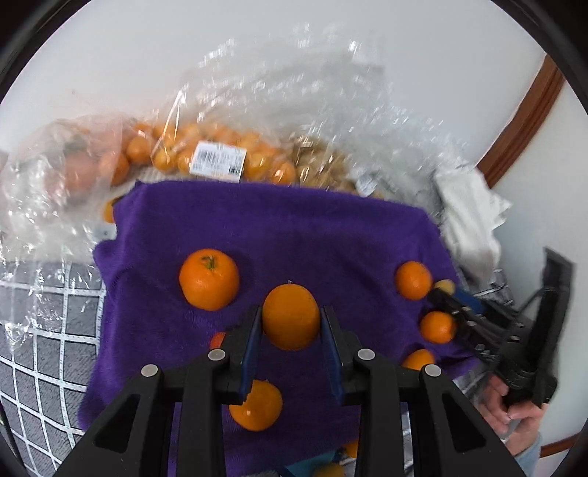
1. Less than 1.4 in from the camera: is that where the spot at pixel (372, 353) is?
No.
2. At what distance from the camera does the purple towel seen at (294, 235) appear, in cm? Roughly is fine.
About 22 cm.
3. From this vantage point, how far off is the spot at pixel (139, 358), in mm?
About 102 mm.
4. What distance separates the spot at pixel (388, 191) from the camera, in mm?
About 273 mm.
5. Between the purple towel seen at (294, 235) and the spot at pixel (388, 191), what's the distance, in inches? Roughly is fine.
About 6 in.
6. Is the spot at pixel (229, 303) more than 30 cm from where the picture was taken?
No.
